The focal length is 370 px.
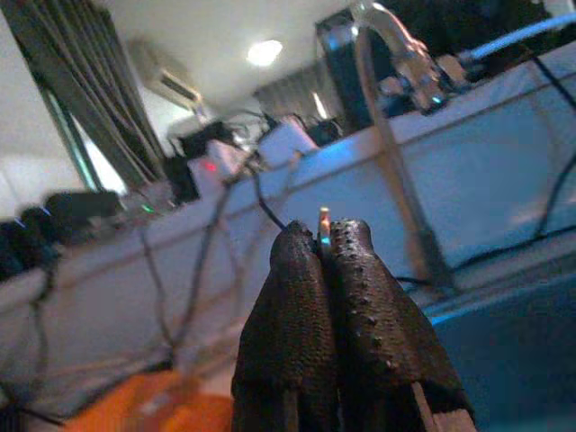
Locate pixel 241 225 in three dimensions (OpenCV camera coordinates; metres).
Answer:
(-0.068, 0.011, 0.512)

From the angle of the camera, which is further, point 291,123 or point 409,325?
point 291,123

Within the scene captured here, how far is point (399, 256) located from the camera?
50.3cm

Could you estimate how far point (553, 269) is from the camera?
0.42 m

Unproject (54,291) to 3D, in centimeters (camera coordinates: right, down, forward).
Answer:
(-36.2, 11.3, 55.3)

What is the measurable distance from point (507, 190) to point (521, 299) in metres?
0.15

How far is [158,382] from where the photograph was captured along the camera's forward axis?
1.391 ft

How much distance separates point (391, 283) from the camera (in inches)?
2.81

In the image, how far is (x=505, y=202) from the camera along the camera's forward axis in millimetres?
493

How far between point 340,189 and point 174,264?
0.857 ft

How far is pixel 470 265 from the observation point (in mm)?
505

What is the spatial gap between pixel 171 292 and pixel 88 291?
133 millimetres

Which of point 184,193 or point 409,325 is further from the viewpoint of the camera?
point 184,193

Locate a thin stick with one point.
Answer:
[322,213]

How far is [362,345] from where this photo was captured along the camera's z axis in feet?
0.20

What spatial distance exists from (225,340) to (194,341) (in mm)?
49

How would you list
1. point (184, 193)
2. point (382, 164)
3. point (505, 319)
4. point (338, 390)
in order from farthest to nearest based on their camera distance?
point (184, 193)
point (382, 164)
point (505, 319)
point (338, 390)

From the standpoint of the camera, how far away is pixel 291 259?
0.07 meters
